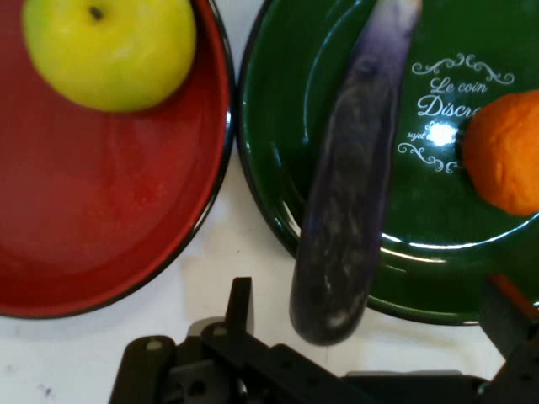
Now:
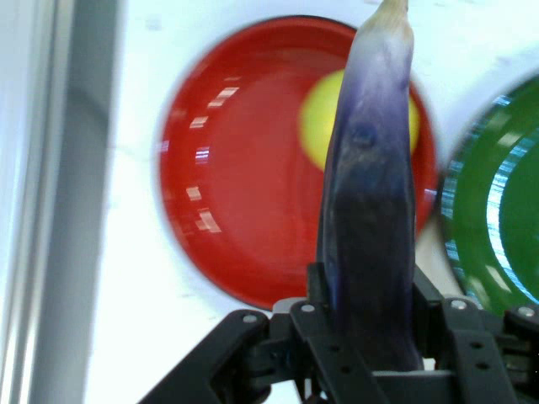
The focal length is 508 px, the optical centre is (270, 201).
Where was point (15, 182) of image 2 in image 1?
out of view
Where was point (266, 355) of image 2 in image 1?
moved
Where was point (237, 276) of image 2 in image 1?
[7, 273]
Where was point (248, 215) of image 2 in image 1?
[9, 186]
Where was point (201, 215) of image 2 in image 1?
out of view
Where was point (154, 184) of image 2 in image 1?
out of view
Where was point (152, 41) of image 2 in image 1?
out of view
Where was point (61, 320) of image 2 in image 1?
out of view
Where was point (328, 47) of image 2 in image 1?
out of view
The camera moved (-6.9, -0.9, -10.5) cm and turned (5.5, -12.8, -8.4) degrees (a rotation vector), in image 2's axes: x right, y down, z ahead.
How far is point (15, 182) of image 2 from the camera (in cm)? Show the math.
Same point in image 1: out of view, so can't triangulate
Depth ≈ 54.3 cm
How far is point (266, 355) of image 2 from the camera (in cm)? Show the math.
Same point in image 1: it moved, so can't triangulate
Depth ≈ 13.1 cm
